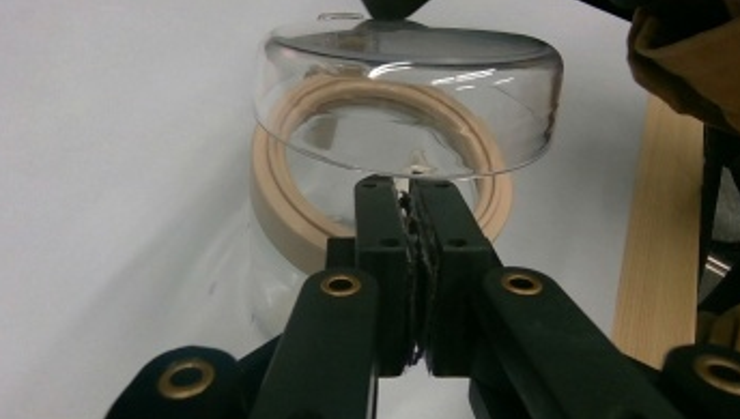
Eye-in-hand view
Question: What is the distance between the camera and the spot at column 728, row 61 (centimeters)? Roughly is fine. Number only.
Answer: 21

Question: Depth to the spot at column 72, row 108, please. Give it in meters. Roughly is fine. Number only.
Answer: 0.24

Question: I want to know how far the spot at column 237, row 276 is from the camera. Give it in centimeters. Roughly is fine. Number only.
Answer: 21

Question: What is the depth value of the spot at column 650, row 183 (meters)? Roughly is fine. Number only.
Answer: 0.31

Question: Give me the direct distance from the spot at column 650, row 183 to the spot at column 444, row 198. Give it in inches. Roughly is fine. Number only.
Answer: 10

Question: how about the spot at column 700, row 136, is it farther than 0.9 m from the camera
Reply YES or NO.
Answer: NO

